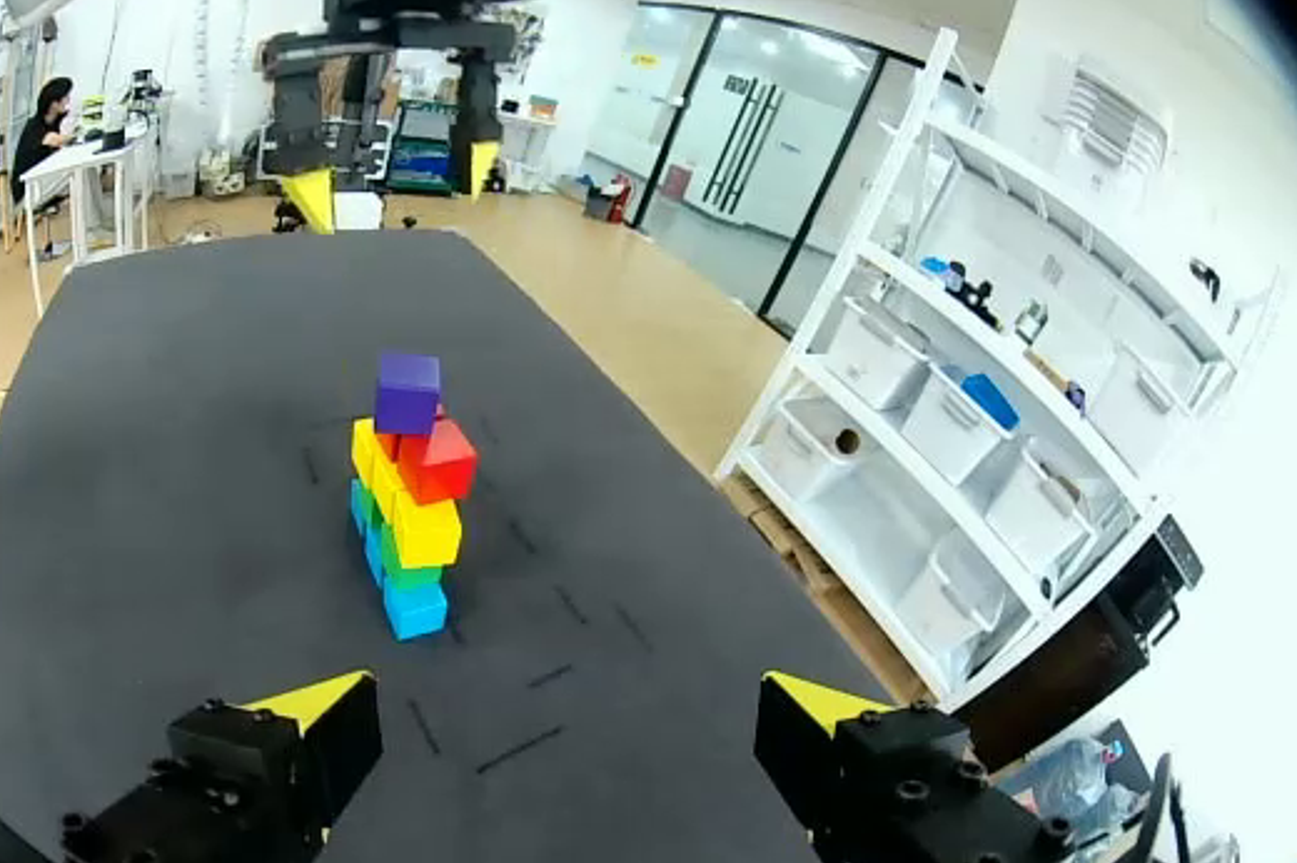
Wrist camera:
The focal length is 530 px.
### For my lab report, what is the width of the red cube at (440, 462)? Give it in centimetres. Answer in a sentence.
Width-wise, the red cube at (440, 462) comes in at 3.8cm.

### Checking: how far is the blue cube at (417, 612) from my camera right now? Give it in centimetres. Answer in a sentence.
The blue cube at (417, 612) lies at roughly 29.0cm from the camera.

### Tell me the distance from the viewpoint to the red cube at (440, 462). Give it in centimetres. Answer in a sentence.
The red cube at (440, 462) has a depth from the camera of 25.1cm.

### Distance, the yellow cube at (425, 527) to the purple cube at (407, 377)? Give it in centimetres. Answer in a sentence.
A string stretched from the yellow cube at (425, 527) to the purple cube at (407, 377) would measure 7.7cm.

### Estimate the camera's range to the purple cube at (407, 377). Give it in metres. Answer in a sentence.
The camera sees the purple cube at (407, 377) at a depth of 0.239m.

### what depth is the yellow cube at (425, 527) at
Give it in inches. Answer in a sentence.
Measured from the camera, the yellow cube at (425, 527) is 10.3in away.

